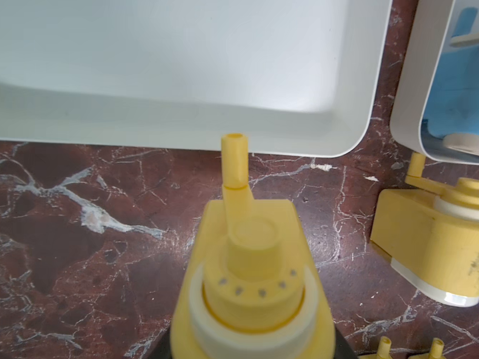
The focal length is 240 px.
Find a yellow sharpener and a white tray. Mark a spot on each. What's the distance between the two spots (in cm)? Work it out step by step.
Yellow sharpener: pixel (438, 230), depth ≈ 17.2 cm
White tray: pixel (169, 59), depth ≈ 17.5 cm
Offset across the image ≈ 22.6 cm
Depth offset = 17.5 − 17.2 = 0.3 cm
Total distance = √(offset across the image² + depth offset²) = √(22.6² + 0.3²) = 22.6 cm
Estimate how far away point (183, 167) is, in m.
0.20
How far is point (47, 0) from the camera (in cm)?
15.5
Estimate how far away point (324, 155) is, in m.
0.17
